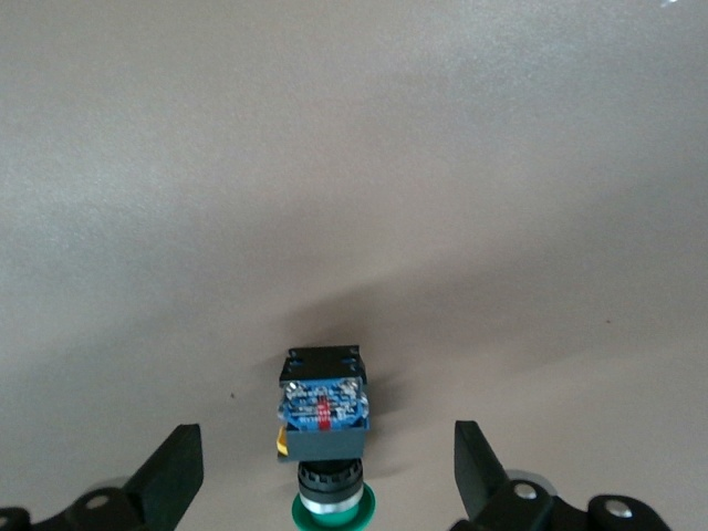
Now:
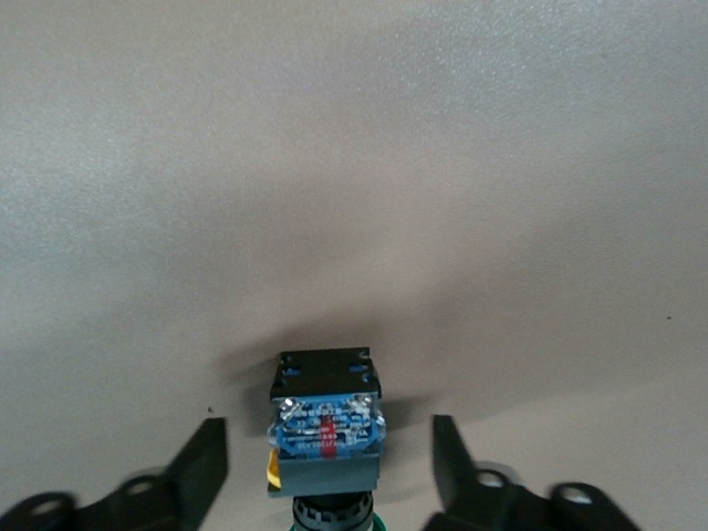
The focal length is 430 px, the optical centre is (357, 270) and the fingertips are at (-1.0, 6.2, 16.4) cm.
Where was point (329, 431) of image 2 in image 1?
[324, 408]
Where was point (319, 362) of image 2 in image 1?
[317, 356]
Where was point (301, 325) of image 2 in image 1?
[305, 327]
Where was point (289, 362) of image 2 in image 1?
[294, 356]
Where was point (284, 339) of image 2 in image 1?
[291, 337]
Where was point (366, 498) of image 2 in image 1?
[356, 464]
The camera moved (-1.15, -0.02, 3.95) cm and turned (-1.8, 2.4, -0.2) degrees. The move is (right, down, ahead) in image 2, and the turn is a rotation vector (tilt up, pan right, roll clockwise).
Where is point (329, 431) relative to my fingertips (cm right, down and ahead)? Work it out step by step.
Same point in image 1: (324, 408)
Lens distortion: small
Corrected for the turn = (324, 408) rotated by (1.8, -2.4, 0.2) degrees = (306, 394)
Disparity in y = 394 − 431 = -37 px
Pixels from centre = 394 − 270 = 124 px
Depth = (focal length × move down − pixels from centre × move ahead) / disparity = (430 × (-0.02) − 124 × 3.95) / (-37) = (-8.6 − 489.8) / (-37) = -498.4 / (-37) = 13.5 cm
Right of the camera = (x − centre x) × depth / focal length = (329 − 357) × 13.5 / 430 = -0.9 cm
Down from the camera = (y − centre y) × depth / focal length = (431 − 270) × 13.5 / 430 = 5.1 cm
From the fingertips = (right, down, depth) − fingertips = (-0.9, 5.1, 13.5) − (-1.0, 6.2, 16.4) = (0.1, -1.1, -2.9) cm
Is that point where the fingertips would close? maybe
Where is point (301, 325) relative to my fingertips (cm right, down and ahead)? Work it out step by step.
Same point in image 1: (305, 327)
Lens distortion: small
Corrected for the turn = (305, 327) rotated by (1.8, -2.4, 0.2) degrees = (287, 313)
Disparity in x = 287 − 301 = -14 px
Pixels from centre = 287 − 357 = -70 px
Depth = (focal length × move right − pixels from centre × move ahead) / disparity = (430 × (-1.15) − (-70) × 3.95) / (-14) = (-494.5 − (-276.5)) / (-14) = -218 / (-14) = 15.6 cm
Right of the camera = (x − centre x) × depth / focal length = (301 − 357) × 15.6 / 430 = -2.0 cm
Down from the camera = (y − centre y) × depth / focal length = (325 − 270) × 15.6 / 430 = 2.0 cm
From the fingertips = (right, down, depth) − fingertips = (-2.0, 2.0, 15.6) − (-1.0, 6.2, 16.4) = (-1.0, -4.2, -0.8) cm
Is that point where the fingertips would close? no
